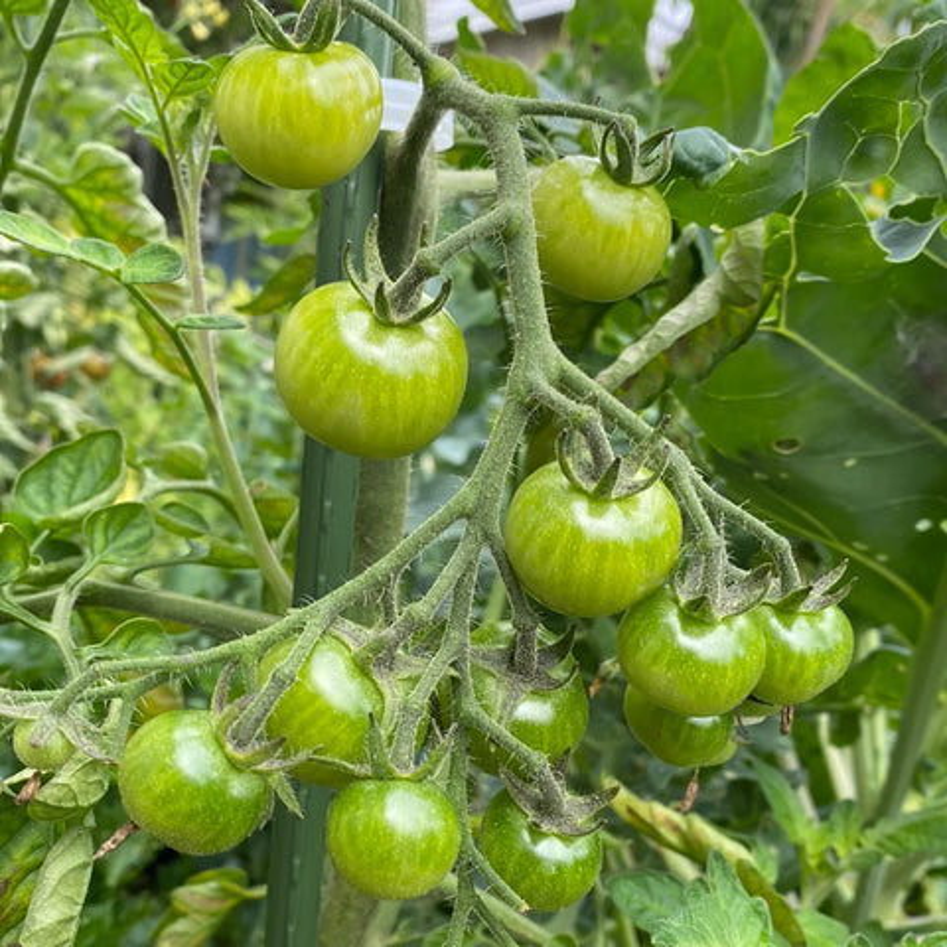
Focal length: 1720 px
Report the depth value at the spot at pixel [375, 433]. Answer: Estimated at 28.2 cm.
Looking at this photo, is the tomato leaf near [72, 478] or the tomato calyx near [557, 801] farther from where the picture was taken? Answer: The tomato leaf is the more distant one.
distance camera the small round tomato near [367, 373] Answer: Approximately 27.7 cm.
Work out how far the spot at pixel [801, 472] is from the camera's viewpoint. Answer: Approximately 45.2 cm.
which is deeper the spot at pixel [373, 545] or the cluster of green tomatoes Answer: My answer is the spot at pixel [373, 545].
How far away does the spot at pixel [910, 490] sit from the point where this was shot? Answer: About 45.2 cm from the camera.
